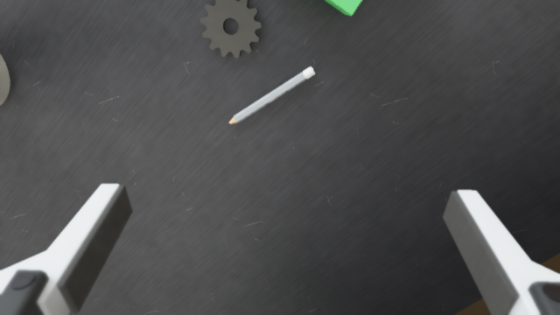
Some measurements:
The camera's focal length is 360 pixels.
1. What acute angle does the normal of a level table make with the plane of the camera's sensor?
around 67°
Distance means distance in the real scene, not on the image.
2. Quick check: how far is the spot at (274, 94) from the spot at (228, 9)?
around 8.9 cm
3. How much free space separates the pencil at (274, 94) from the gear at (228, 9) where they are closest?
around 4.3 cm
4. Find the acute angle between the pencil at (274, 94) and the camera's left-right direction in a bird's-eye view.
around 33°
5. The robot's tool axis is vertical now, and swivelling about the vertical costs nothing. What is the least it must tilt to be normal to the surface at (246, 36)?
around 0°
